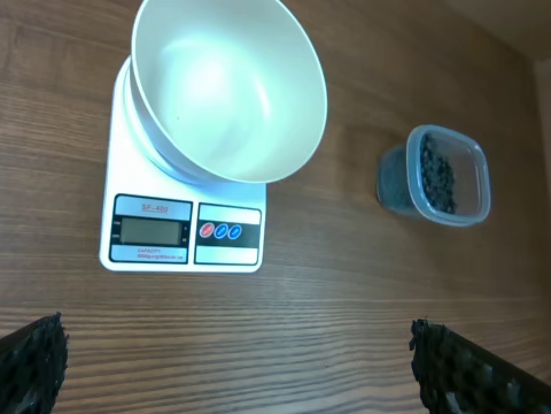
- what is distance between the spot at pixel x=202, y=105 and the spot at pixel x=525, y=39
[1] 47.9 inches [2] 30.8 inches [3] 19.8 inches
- [2]
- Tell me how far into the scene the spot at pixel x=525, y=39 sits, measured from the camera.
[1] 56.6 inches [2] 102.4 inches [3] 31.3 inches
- [3]
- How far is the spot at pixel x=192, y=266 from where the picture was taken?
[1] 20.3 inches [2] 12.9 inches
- [2]
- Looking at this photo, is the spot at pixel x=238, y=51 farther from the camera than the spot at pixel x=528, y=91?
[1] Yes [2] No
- [2]
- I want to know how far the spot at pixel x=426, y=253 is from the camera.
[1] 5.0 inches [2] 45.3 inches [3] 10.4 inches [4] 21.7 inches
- [4]
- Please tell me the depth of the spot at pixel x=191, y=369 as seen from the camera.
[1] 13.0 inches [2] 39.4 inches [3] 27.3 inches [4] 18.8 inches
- [1]
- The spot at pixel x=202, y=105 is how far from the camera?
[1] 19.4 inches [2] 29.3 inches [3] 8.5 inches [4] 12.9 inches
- [4]
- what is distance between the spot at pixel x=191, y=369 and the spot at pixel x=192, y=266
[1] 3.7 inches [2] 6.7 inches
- [1]
